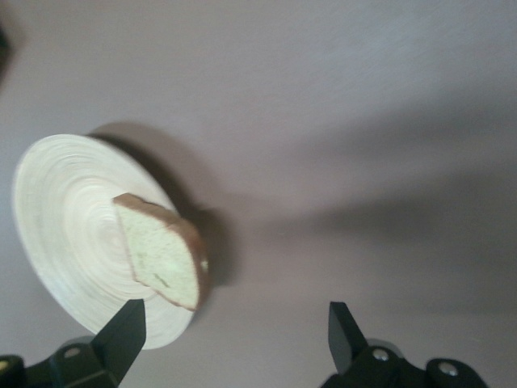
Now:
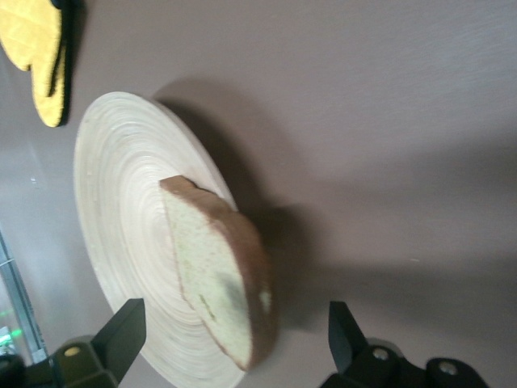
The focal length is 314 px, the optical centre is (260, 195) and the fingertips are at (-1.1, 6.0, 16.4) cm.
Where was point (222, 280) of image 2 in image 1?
[176, 259]
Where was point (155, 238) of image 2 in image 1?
[101, 240]
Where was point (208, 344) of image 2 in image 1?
[162, 308]
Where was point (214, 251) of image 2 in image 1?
[169, 243]
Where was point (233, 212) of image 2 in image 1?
[179, 218]
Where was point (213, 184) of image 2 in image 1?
[161, 201]
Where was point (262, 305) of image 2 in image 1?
[203, 269]
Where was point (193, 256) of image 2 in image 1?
[149, 248]
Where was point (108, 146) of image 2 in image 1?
[53, 171]
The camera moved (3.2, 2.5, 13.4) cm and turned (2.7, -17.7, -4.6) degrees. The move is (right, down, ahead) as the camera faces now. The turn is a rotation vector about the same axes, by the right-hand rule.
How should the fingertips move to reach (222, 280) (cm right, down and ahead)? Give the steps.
Same point in image 1: (176, 259)
Lens distortion: small
Without the rotation = (176, 259) rotated by (-2.7, 17.7, 4.6) degrees = (269, 269)
Parallax in x = 269 - 222 = 47 px
Pixels from centre = 269 - 260 = 9 px
Depth = (focal length * move right - pixels from centre * move ahead) / parallax = (314 * 3.2 - 9 * 13.4) / 47 = (1004.8 - 120.6) / 47 = 884.2 / 47 = 18.8 cm
Right of the camera = (x - centre x) * depth / focal length = (222 - 260) * 18.8 / 314 = -2.3 cm
Down from the camera = (y - centre y) * depth / focal length = (280 - 195) * 18.8 / 314 = 5.1 cm
Offset = (right, down, depth) - fingertips = (-2.3, 5.1, 18.8) - (-1.1, 6.0, 16.4) = (-1.2, -0.9, 2.4) cm
Would the fingertips close on that exact spot? no
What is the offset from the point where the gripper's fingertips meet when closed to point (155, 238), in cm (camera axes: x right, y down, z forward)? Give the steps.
Same point in image 1: (101, 240)
Lens distortion: small
Without the rotation = (101, 240) rotated by (-2.7, 17.7, 4.6) degrees = (205, 242)
Parallax in x = 205 - 155 = 50 px
Pixels from centre = 205 - 260 = -55 px
Depth = (focal length * move right - pixels from centre * move ahead) / parallax = (314 * 3.2 - (-55) * 13.4) / 50 = (1004.8 - (-737)) / 50 = 1741.8 / 50 = 34.8 cm
Right of the camera = (x - centre x) * depth / focal length = (155 - 260) * 34.8 / 314 = -11.6 cm
Down from the camera = (y - centre y) * depth / focal length = (238 - 195) * 34.8 / 314 = 4.8 cm
Offset = (right, down, depth) - fingertips = (-11.6, 4.8, 34.8) - (-1.1, 6.0, 16.4) = (-10.5, -1.2, 18.4) cm
Would the fingertips close on that exact spot? no
